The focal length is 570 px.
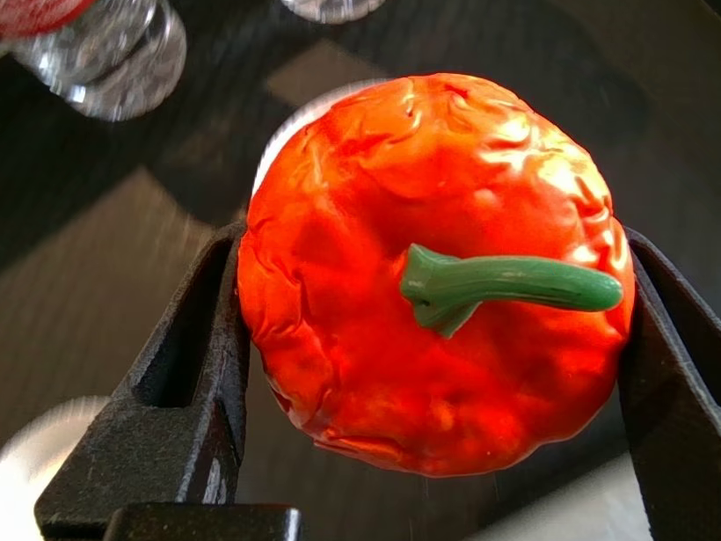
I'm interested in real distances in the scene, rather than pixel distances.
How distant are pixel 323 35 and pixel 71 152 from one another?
13.8 centimetres

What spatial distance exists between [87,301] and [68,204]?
5.3 cm

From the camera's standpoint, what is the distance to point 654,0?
0.779 ft

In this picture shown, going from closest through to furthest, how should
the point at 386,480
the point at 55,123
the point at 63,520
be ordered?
the point at 63,520, the point at 386,480, the point at 55,123

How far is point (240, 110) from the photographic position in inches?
10.70

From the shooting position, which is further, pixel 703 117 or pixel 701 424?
pixel 703 117

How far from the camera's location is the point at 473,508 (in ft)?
0.64

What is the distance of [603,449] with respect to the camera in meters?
0.19

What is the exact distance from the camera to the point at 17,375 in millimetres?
254

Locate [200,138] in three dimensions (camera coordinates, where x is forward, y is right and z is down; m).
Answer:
(0.272, -0.076, -0.063)

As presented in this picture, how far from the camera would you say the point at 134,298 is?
0.825ft

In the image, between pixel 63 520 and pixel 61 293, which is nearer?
pixel 63 520

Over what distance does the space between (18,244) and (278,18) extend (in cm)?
16.8

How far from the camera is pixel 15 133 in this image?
300 millimetres

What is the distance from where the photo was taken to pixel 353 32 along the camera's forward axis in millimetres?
271

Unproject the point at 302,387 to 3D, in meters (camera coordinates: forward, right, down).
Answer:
(0.088, -0.009, 0.018)
